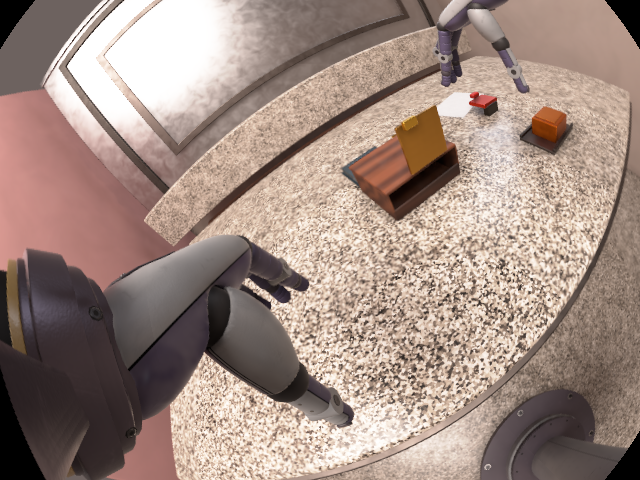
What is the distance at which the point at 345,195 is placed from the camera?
1.762ft

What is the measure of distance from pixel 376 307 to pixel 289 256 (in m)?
0.246

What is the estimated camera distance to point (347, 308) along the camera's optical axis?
0.344 m

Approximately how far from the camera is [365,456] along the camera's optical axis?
0.604 ft

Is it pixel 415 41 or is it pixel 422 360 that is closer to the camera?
pixel 422 360

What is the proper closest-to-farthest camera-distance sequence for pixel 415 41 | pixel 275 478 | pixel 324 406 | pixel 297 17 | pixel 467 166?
pixel 324 406
pixel 275 478
pixel 467 166
pixel 297 17
pixel 415 41

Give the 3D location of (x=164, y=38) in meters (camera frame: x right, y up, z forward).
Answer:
(-0.778, 1.008, 0.595)

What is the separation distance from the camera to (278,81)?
0.955m

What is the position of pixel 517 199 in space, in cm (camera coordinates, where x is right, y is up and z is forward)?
(34.4, 7.1, 28.0)

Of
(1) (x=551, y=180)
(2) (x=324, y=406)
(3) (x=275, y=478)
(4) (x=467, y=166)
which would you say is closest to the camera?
(2) (x=324, y=406)

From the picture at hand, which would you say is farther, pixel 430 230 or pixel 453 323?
pixel 430 230

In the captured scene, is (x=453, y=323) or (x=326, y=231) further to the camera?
(x=326, y=231)

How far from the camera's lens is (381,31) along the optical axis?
0.897 meters

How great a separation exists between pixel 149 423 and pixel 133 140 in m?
1.345

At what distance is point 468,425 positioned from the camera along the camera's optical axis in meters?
0.539

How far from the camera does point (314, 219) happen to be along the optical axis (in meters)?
0.540

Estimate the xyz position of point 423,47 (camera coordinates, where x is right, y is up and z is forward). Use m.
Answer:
(0.603, 1.121, 0.866)

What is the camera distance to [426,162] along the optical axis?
32.5cm

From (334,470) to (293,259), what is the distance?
1.375ft

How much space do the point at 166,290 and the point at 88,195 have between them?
149.4cm

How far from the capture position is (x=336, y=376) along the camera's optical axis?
27.9cm

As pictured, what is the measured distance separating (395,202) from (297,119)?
0.773 m

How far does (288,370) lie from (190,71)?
1294 millimetres
